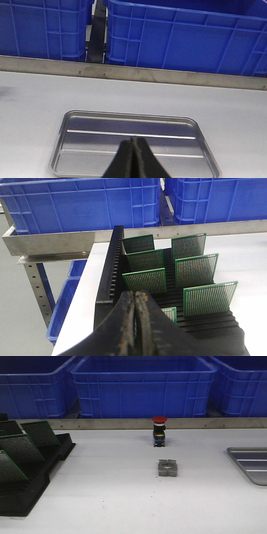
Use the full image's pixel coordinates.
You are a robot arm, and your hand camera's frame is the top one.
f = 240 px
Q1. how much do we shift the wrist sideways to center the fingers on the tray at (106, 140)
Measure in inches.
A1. left by 1.6 inches

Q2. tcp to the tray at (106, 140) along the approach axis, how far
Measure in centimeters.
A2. around 23.8 centimeters

